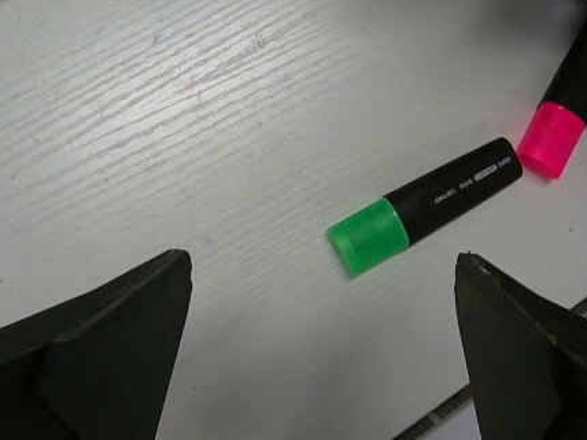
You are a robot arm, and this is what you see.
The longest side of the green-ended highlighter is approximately 4.2 inches.
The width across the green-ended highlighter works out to 1.0 inches.
